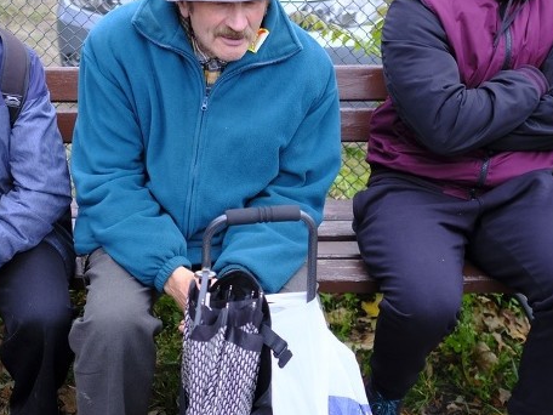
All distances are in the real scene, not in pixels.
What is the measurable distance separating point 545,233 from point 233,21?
112cm

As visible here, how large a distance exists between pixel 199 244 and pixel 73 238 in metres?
0.45

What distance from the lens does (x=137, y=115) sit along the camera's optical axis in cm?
271

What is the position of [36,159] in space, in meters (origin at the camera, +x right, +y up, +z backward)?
(-0.70, 0.14, -2.72)

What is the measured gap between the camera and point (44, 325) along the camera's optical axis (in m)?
2.61

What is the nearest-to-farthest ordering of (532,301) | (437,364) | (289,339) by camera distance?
(289,339)
(532,301)
(437,364)

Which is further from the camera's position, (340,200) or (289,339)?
(340,200)

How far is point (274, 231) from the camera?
2.68 metres

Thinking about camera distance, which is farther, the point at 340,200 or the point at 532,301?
the point at 340,200

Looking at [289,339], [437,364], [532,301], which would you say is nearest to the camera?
[289,339]

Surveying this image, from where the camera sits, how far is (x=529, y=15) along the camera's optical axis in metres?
2.97

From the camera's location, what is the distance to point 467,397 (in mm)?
3373

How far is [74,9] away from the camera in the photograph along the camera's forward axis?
404cm

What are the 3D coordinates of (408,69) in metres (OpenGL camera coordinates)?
(0.38, 0.40, -2.82)

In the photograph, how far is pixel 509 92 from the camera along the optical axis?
285 cm

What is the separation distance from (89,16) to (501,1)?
5.98 feet

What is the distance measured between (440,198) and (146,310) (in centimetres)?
101

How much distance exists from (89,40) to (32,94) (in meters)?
0.24

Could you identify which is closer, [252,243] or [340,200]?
[252,243]

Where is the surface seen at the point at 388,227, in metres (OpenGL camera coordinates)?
(0.34, -0.06, -2.91)

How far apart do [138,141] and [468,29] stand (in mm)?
1043

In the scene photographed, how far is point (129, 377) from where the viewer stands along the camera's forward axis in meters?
2.51

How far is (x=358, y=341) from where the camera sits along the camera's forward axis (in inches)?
141
